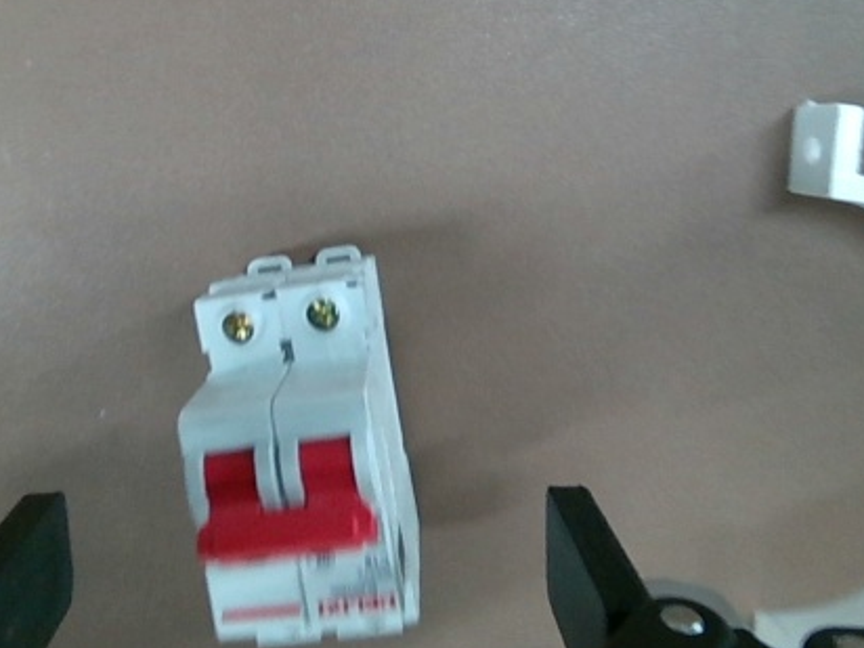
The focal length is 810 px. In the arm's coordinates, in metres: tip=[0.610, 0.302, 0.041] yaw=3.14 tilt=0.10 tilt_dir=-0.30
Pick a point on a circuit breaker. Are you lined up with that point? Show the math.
Circuit breaker: pixel (298, 468)
Spot straight below the gripper: (308, 504)
Offset right in the picture ≈ 0.002 m
Offset up in the picture ≈ 0.015 m
Picture right, in the arm's axes = (cos(yaw), sin(yaw)) = (cos(3.14), sin(3.14)) = (-1.000, 0.002)
Picture up, in the arm's axes = (-sin(yaw), cos(yaw)) = (-0.002, -1.000)
Move = offset right * picture right + offset up * picture up = 0.002 * (-1.000, 0.002) + 0.015 * (-0.002, -1.000) = (-0.002, -0.015) m
New position = tip + move = (0.610, 0.302) + (-0.002, -0.015) = (0.608, 0.287) m
Distance to move = sqrt((-0.002)^2 + (-0.015)^2) = 0.015 m
Lined up (within 0.02 m)? 0.015 < 0.02, so yes
